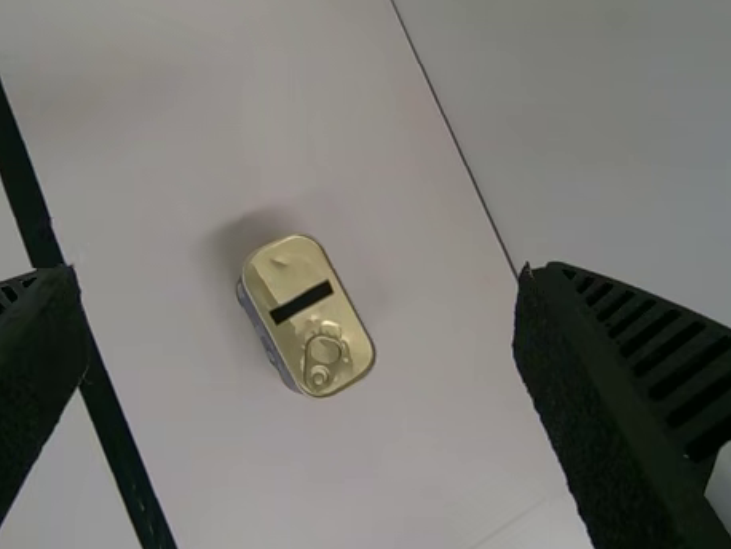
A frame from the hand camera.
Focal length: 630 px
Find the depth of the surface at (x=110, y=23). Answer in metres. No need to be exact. Approximately 0.43 m
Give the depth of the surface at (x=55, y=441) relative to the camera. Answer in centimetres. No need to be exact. Approximately 37 cm
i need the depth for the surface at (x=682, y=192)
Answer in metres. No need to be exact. Approximately 0.36 m
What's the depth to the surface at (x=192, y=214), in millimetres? Approximately 422 mm
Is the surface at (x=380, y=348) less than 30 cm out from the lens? No
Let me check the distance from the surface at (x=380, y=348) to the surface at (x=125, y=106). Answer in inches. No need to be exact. Approximately 10 in
